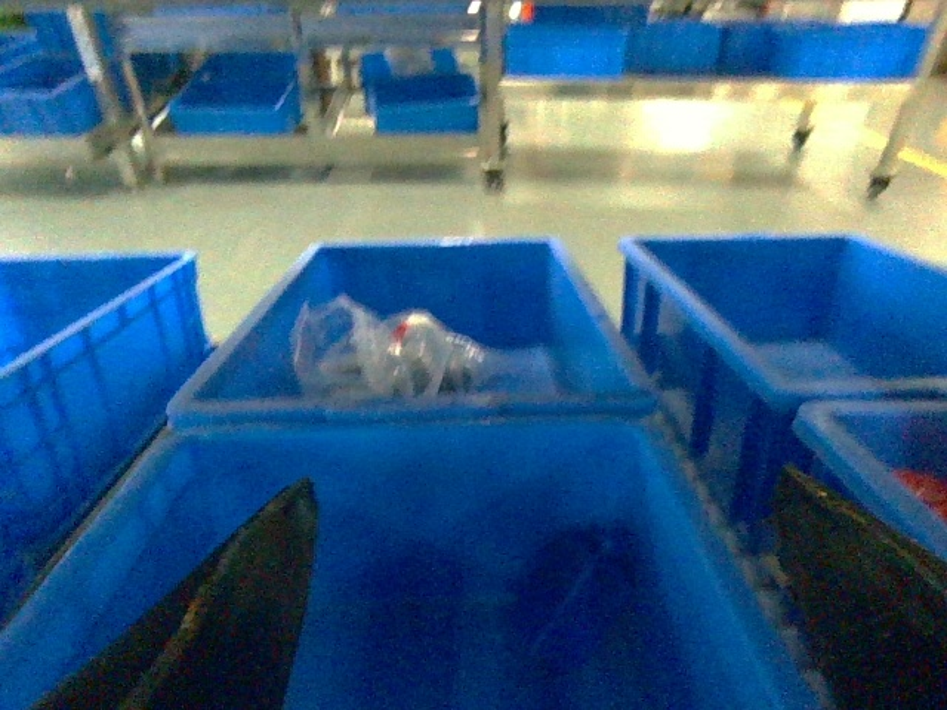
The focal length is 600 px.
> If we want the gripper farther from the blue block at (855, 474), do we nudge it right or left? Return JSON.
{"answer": "left"}
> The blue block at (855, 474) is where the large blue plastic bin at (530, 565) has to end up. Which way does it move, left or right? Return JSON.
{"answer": "right"}
